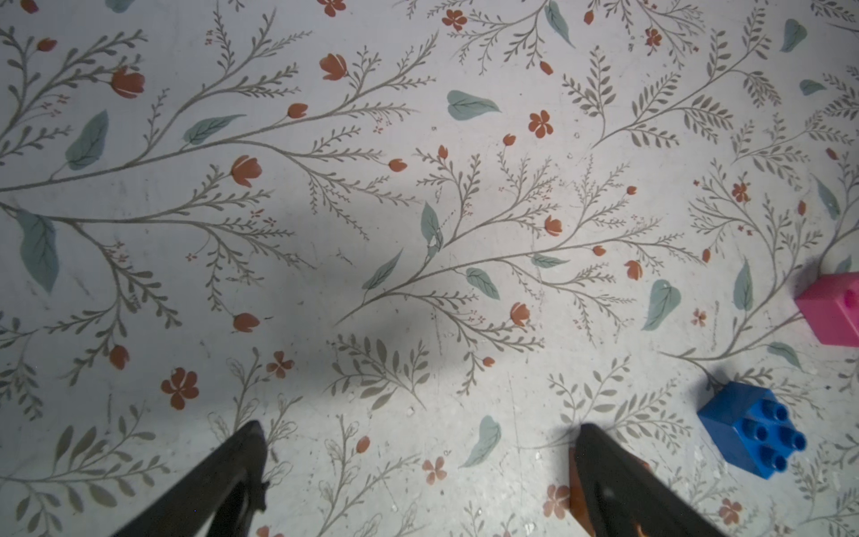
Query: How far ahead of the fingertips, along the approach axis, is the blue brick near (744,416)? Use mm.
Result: 46
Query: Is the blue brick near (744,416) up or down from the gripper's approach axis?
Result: down
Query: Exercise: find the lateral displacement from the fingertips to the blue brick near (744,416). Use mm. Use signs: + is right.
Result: +167
